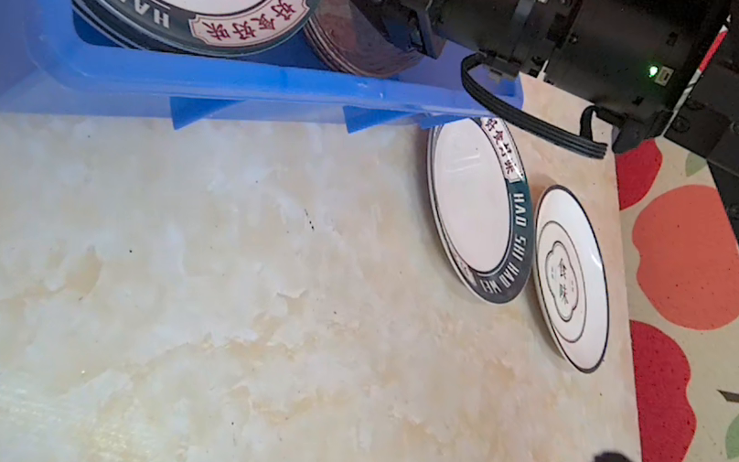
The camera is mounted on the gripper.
**Question:** Tell me how far into the scene the spot at pixel (x=667, y=258) sits, measured from the camera.
A) 92.8 centimeters
B) 22.2 centimeters
C) 10.9 centimeters
D) 45.4 centimeters
**Answer:** A) 92.8 centimeters

**Question:** Compute the depth of the spot at pixel (x=487, y=179) in camera coordinates.
A) 60.1 centimeters
B) 38.8 centimeters
C) 93.1 centimeters
**Answer:** A) 60.1 centimeters

**Question:** Does the spot at pixel (x=576, y=183) lie beyond 200 centimeters of the camera?
A) Yes
B) No
**Answer:** B) No

